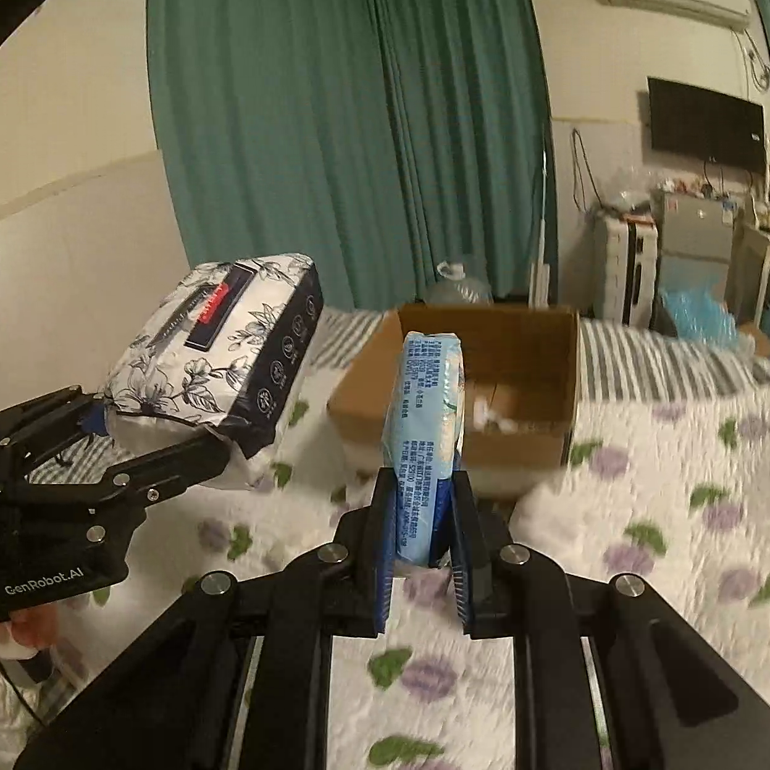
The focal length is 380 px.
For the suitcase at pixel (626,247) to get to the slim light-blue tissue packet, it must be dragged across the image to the left.
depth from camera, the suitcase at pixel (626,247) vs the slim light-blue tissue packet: farther
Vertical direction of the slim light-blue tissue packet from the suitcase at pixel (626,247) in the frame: down
